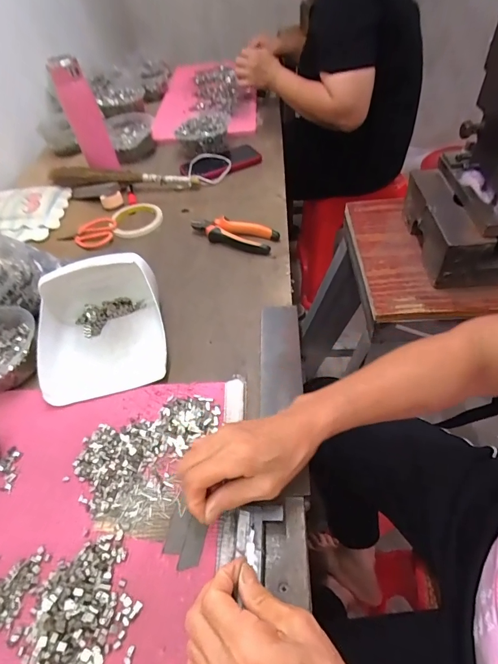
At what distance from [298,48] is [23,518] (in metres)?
1.518

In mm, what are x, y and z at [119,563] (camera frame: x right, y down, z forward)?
(-113, 202, 330)

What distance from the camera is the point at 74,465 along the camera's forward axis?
39.3 cm

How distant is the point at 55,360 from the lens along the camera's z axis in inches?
18.61

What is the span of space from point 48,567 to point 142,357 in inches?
9.15

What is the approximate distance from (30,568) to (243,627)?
216 mm

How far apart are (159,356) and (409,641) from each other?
0.463 meters

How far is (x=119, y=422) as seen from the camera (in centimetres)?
42.1

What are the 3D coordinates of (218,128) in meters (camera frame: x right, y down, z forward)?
(-0.066, -0.446, 0.831)

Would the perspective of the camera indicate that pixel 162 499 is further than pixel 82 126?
No

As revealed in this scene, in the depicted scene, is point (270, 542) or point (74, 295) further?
point (74, 295)

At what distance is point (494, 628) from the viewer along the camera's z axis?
34.6 cm

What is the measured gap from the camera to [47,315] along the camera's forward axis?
19.89 inches

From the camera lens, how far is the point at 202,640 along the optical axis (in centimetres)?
25.2

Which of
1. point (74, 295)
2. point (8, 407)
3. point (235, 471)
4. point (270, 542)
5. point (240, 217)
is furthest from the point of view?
point (240, 217)

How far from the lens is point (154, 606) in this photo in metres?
0.309

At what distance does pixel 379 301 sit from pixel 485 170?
0.724ft

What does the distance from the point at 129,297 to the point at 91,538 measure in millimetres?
313

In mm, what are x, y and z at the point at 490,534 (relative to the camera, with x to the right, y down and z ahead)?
(305, 255, 477)

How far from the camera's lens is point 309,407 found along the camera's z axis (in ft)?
1.138

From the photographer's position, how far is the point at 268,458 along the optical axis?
0.306 meters

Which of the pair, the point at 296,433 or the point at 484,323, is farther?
the point at 484,323

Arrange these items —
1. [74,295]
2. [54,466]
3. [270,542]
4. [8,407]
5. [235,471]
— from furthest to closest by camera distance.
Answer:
[74,295]
[8,407]
[54,466]
[270,542]
[235,471]
